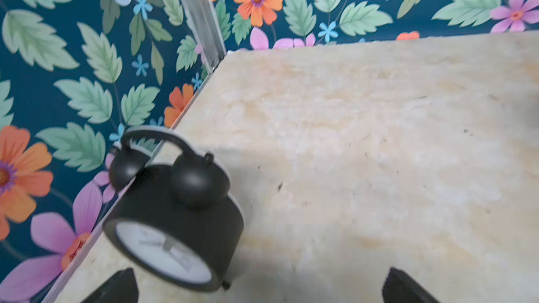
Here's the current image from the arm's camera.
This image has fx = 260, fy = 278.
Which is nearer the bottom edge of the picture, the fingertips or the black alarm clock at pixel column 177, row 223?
The fingertips.
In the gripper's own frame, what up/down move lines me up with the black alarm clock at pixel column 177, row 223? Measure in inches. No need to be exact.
1in down.
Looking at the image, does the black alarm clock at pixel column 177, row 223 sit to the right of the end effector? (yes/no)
No.
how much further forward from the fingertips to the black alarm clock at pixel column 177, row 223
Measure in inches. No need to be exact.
2in.
